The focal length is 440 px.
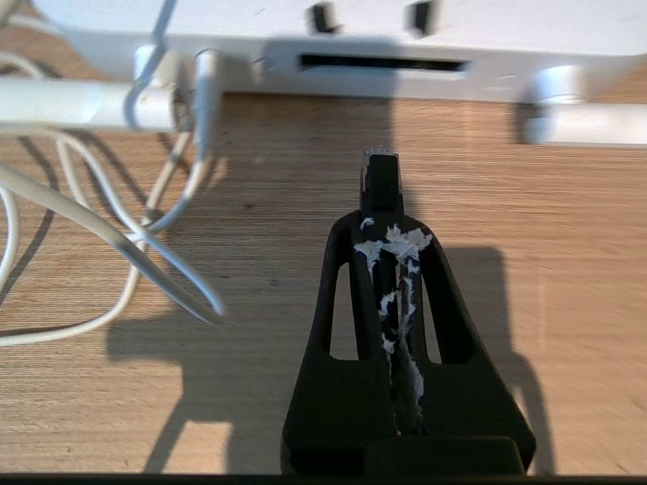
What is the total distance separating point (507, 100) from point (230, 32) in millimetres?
103

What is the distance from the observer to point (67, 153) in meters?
0.151

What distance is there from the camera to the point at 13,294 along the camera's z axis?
0.154 metres

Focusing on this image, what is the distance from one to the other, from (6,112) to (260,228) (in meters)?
0.083

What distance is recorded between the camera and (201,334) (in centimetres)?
15.1

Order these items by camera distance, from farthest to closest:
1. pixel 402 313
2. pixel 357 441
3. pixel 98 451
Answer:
pixel 98 451, pixel 402 313, pixel 357 441

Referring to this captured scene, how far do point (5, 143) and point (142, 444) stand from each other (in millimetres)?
117

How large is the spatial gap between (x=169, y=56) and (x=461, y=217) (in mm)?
112

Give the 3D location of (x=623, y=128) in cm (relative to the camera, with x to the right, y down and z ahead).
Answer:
(10.0, -3.8, 14.1)

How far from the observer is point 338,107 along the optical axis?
166mm

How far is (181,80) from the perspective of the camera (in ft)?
0.486

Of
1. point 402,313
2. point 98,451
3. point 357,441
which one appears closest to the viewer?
point 357,441

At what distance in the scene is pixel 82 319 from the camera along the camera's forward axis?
152 mm

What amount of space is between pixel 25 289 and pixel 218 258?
6.6cm

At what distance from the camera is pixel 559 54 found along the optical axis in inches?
5.30

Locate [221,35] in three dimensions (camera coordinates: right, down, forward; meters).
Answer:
(-0.030, -0.061, 0.131)

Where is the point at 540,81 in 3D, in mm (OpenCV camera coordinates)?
(74, -55, 146)

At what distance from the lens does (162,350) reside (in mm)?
150

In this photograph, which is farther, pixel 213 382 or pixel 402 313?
pixel 213 382

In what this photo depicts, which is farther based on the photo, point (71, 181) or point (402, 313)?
point (71, 181)

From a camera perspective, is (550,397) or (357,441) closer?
(357,441)

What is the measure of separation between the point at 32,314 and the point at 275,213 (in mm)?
89

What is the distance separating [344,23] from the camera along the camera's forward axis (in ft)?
0.432
